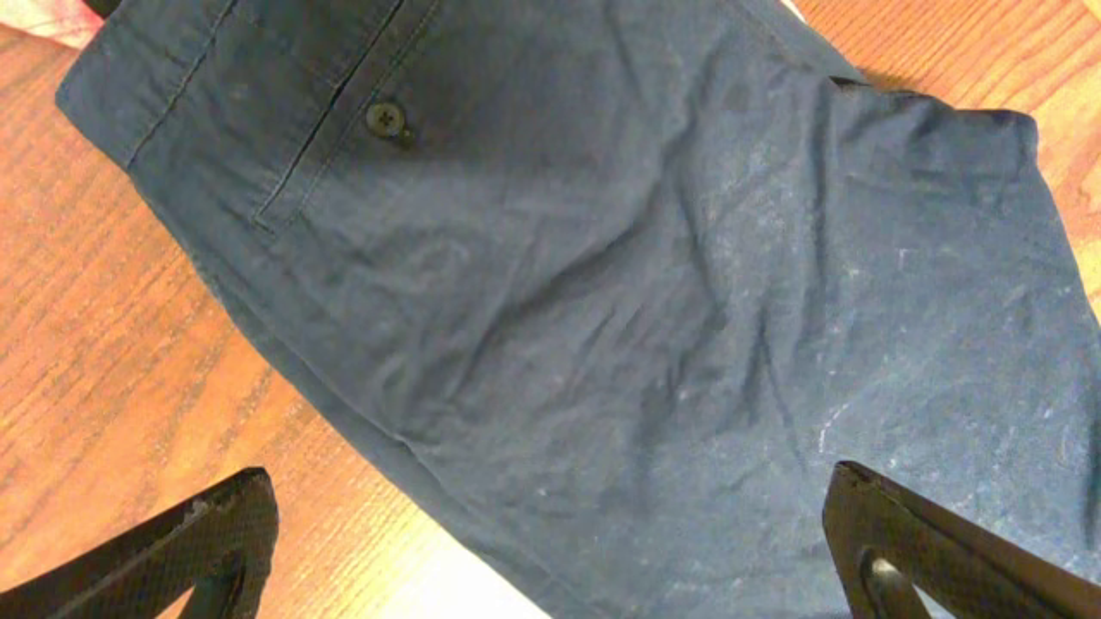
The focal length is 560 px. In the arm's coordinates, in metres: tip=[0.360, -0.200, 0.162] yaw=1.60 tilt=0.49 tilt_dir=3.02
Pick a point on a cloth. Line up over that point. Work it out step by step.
Cloth: at (637, 269)
Where the gripper would land: (518, 405)
Offset right in the picture ≈ 0.052 m
Offset up in the picture ≈ 0.061 m
Picture right, in the arm's axes = (cos(yaw), sin(yaw)) = (cos(1.60), sin(1.60)) = (-0.029, 1.000)
Picture up, in the arm's axes = (-sin(yaw), cos(yaw)) = (-1.000, -0.029)
Move = offset right × picture right + offset up × picture up = 0.052 × (-0.029, 1.000) + 0.061 × (-1.000, -0.029) = (-0.063, 0.050) m
Target = tip + move = (0.360, -0.200) + (-0.063, 0.050) = (0.297, -0.150) m
Distance to move = √((-0.063)² + 0.050²) = 0.080 m
Lined up already (within 0.02 m)? 0.080 ≥ 0.02, so no
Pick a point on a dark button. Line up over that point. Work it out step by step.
Dark button: at (384, 112)
Where the gripper would land: (518, 405)
Offset right in the picture ≈ -0.058 m
Offset up in the picture ≈ 0.125 m
Picture right, in the arm's axes = (cos(yaw), sin(yaw)) = (cos(1.60), sin(1.60)) = (-0.029, 1.000)
Picture up, in the arm's axes = (-sin(yaw), cos(yaw)) = (-1.000, -0.029)
Move = offset right × picture right + offset up × picture up = -0.058 × (-0.029, 1.000) + 0.125 × (-1.000, -0.029) = (-0.123, -0.062) m
Target = tip + move = (0.360, -0.200) + (-0.123, -0.062) = (0.237, -0.262) m
Distance to move = √((-0.123)² + (-0.062)²) = 0.138 m
Lined up already (within 0.02 m)? 0.138 ≥ 0.02, so no
